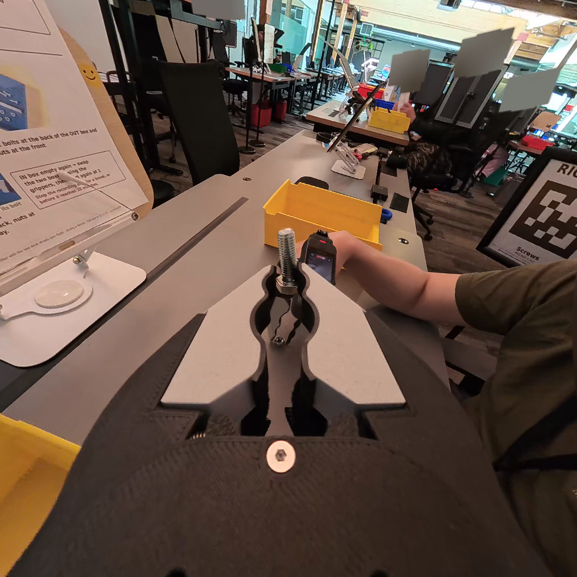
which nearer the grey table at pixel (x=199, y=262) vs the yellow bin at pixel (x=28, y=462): the yellow bin
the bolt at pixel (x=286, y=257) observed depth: 135 millimetres
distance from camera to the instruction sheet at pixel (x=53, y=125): 288 millimetres
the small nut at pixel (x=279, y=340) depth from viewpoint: 420 millimetres
